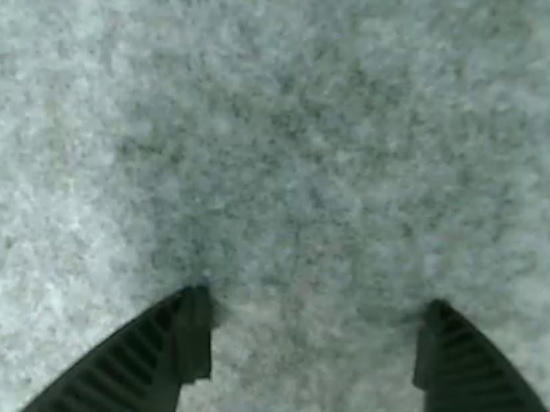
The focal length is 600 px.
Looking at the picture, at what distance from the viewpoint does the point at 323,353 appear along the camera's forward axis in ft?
0.384

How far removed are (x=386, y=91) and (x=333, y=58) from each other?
0.40 inches

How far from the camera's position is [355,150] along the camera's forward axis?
0.330 feet

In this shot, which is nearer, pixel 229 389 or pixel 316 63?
pixel 316 63

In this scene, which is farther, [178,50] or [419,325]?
[419,325]

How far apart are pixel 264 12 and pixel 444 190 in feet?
0.139

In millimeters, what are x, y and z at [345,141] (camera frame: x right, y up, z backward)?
(12, 11, -100)

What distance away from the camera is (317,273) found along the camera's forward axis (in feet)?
0.360

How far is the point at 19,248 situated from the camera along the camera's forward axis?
0.103m

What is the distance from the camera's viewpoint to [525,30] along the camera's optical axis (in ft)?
0.311

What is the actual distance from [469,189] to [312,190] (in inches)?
1.04

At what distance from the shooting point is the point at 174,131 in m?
0.097

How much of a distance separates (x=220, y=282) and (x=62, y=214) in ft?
0.099

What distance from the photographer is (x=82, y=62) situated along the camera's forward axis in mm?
92

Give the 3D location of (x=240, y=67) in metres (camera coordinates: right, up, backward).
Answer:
(-0.005, 0.021, -0.094)

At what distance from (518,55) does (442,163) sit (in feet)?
0.065

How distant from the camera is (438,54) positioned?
3.75 inches

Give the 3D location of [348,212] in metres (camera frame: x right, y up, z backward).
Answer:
(0.013, -0.001, -0.105)

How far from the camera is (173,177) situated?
100 mm
